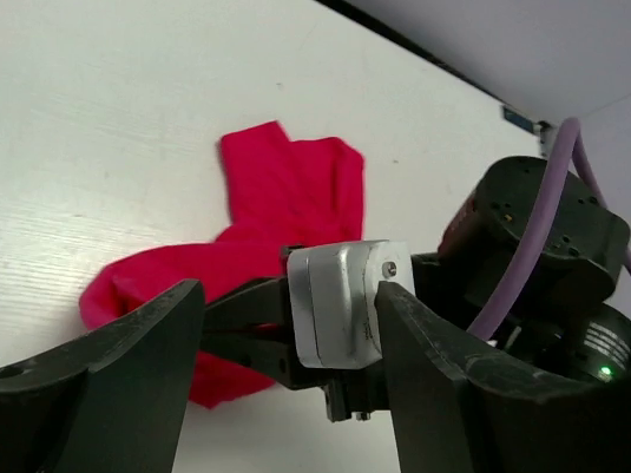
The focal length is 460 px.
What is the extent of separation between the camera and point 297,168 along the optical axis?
1.890 feet

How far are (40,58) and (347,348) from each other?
0.47 m

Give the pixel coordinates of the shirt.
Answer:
[291,183]

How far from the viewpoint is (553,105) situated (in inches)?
36.61

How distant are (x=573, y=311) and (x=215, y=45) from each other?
512 mm

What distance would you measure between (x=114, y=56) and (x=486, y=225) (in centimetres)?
46.0

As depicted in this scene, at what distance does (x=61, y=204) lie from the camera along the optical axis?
0.43 m

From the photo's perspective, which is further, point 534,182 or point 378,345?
point 534,182

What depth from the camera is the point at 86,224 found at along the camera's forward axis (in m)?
0.44

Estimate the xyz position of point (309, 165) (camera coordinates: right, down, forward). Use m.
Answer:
(-0.008, -0.089, 0.586)

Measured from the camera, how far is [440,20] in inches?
29.95

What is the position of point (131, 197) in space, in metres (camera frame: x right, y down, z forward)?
(-0.189, -0.040, 0.469)

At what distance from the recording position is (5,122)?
1.386ft

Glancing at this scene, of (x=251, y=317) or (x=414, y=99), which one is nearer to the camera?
(x=251, y=317)

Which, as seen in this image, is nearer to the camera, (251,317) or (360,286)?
(360,286)

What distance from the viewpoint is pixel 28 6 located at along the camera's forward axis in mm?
461

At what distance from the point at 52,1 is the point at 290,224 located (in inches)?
13.68

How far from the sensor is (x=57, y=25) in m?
0.47
